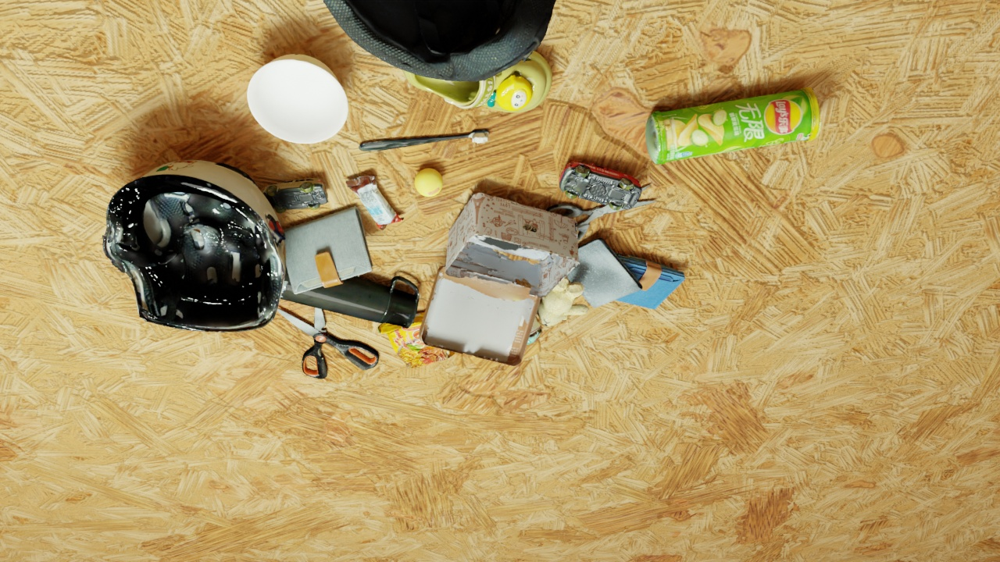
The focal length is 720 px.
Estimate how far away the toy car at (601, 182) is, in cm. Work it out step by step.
Opposite edges: (562, 174), (639, 197)
Actual size ≈ 11.8 cm
Apparent size = √((639 − 562)² + (197 − 174)²) = 80 px
Depth = focal length × actual size / apparent size = 720 × 11.8 / 80 = 106.2 cm
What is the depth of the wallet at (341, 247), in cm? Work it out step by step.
Opposite edges: (286, 263), (365, 240)
Actual size ≈ 12.4 cm
Apparent size = √((365 − 286)² + (263 − 240)²) = 82 px
Depth = focal length × actual size / apparent size = 720 × 12.4 / 82 = 108.9 cm
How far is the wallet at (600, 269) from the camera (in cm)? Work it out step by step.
Opposite edges: (580, 247), (620, 298)
Actual size ≈ 10.6 cm
Apparent size = √((620 − 580)² + (298 − 247)²) = 65 px
Depth = focal length × actual size / apparent size = 720 × 10.6 / 65 = 117.4 cm
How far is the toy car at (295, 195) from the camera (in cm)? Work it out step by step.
Opposite edges: (267, 198), (326, 192)
Actual size ≈ 8.4 cm
Apparent size = √((326 − 267)² + (198 − 192)²) = 59 px
Depth = focal length × actual size / apparent size = 720 × 8.4 / 59 = 102.5 cm
